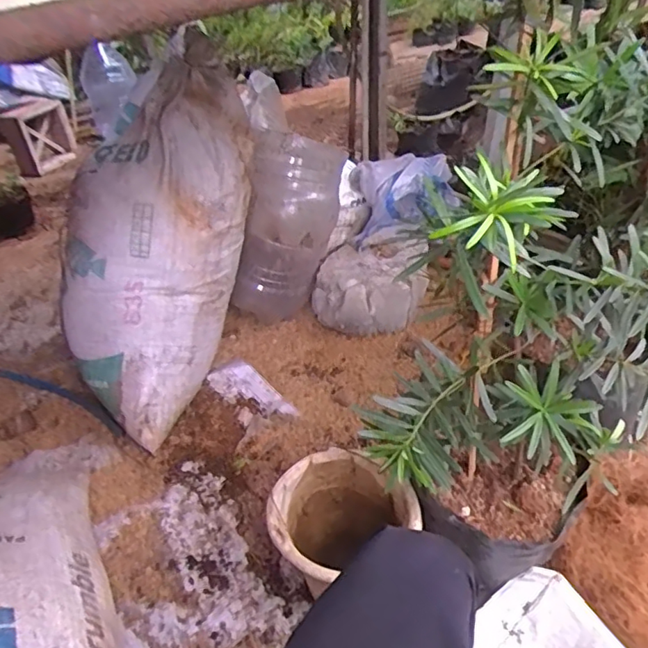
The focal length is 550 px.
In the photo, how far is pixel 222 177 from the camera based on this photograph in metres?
1.057

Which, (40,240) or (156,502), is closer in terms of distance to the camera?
(156,502)

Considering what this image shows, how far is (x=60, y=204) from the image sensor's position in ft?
5.949

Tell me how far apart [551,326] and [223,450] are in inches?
28.36

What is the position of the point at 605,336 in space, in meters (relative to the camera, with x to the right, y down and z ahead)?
(0.321, 0.015, 0.631)

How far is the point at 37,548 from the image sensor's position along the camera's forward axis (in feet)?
2.438

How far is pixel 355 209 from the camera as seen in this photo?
1.499m

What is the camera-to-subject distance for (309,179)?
1246mm

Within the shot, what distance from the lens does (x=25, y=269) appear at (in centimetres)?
148.7

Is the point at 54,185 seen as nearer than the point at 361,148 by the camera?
No

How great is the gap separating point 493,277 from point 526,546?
36.4cm

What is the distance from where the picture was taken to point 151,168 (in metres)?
0.970

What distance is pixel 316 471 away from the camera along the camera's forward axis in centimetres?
91.6

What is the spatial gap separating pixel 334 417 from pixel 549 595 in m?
0.515

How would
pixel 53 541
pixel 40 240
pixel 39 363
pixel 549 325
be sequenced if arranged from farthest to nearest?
1. pixel 40 240
2. pixel 39 363
3. pixel 53 541
4. pixel 549 325

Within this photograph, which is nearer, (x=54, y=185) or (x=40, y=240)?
(x=40, y=240)

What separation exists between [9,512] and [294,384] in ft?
2.064

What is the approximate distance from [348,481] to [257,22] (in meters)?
2.353

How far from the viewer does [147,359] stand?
43.40 inches

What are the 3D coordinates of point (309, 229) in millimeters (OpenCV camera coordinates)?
(-33, -217, 1277)

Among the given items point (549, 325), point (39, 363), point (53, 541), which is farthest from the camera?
point (39, 363)

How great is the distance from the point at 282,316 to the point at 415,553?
997 mm

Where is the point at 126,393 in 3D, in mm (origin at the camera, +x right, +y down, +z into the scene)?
(-396, 140, 1107)
